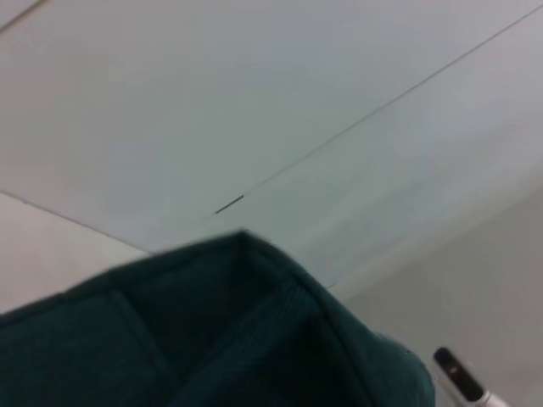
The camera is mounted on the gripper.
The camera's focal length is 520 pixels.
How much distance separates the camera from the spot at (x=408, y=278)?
approx. 1.645 m

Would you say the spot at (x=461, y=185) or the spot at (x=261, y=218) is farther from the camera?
the spot at (x=461, y=185)

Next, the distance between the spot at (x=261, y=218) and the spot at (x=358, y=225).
approx. 0.324 m

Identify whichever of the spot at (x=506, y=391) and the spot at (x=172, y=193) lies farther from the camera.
the spot at (x=506, y=391)

